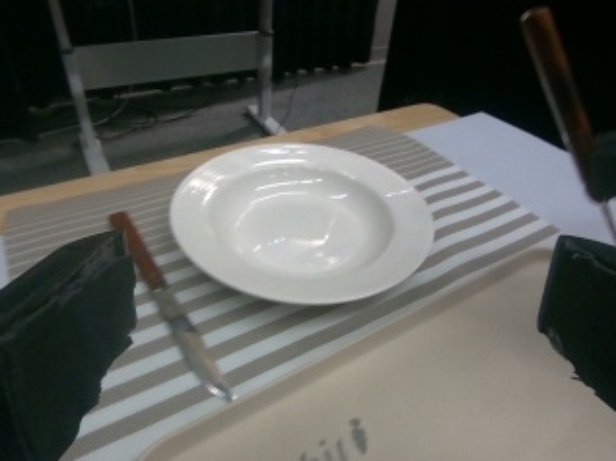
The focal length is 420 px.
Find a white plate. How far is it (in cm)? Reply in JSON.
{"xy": [302, 222], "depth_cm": 37.7}
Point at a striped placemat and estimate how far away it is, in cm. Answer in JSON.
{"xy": [267, 337], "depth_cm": 28.7}
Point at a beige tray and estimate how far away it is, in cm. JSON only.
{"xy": [453, 393], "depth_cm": 26.1}
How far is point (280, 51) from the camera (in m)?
2.361
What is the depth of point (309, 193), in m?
0.408
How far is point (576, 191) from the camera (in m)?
0.465
